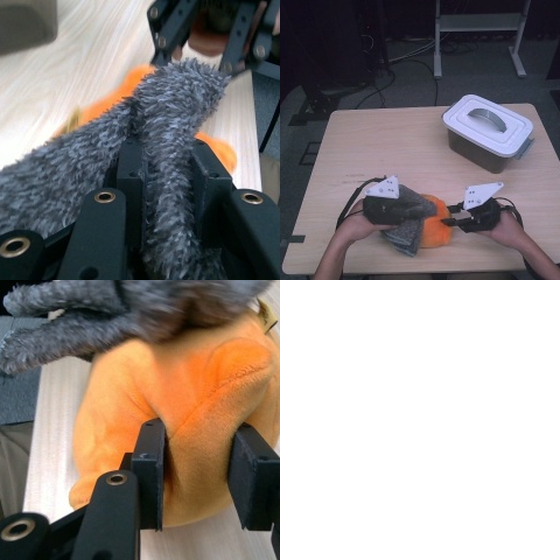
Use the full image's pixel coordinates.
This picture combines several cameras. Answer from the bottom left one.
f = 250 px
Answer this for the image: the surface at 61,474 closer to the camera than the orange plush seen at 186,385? No.
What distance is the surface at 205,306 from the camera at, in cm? About 8.8 centimeters.
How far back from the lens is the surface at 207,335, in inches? About 3.7 inches.
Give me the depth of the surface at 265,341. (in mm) About 91 millimeters.
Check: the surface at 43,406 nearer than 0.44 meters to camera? Yes.
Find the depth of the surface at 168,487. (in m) About 0.093 meters.
